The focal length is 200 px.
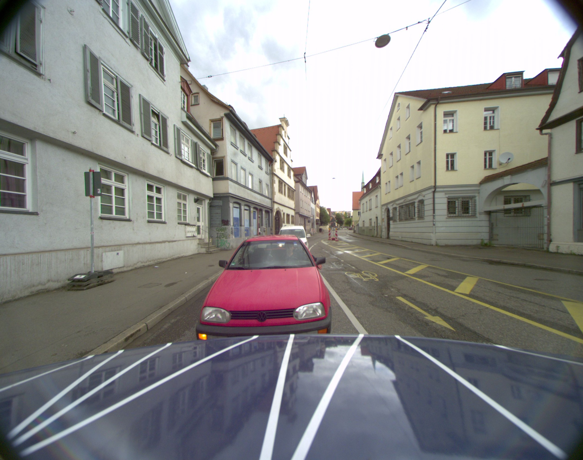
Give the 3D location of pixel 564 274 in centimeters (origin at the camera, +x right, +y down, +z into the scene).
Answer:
(919, 143, 691)

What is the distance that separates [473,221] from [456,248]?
8.90ft

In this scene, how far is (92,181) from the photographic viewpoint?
5.15 meters

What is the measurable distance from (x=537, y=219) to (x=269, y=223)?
72.3 ft

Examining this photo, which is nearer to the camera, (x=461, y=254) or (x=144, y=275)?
(x=144, y=275)

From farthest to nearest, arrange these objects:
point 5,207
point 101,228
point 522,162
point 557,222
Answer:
point 522,162, point 557,222, point 101,228, point 5,207

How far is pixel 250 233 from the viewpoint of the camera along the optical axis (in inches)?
708

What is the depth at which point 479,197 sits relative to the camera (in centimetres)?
1514

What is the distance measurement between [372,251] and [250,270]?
1190 centimetres

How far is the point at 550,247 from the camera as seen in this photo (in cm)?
1045

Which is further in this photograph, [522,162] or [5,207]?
[522,162]

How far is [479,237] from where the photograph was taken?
15.1 meters

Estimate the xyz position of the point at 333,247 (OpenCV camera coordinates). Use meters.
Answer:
(3.41, 1.27, 17.23)

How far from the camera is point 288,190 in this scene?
30626mm

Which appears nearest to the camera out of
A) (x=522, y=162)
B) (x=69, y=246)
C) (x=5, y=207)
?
(x=5, y=207)

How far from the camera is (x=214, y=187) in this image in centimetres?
1421

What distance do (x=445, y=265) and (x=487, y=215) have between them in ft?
32.0

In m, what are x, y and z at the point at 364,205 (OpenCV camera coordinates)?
(13.55, -5.11, 38.68)

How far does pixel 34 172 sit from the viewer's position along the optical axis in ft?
15.0

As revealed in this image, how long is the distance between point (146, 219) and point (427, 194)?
732 inches

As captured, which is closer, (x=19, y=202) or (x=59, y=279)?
(x=19, y=202)

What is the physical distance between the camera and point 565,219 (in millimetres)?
9945

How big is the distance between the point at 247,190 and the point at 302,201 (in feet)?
74.7
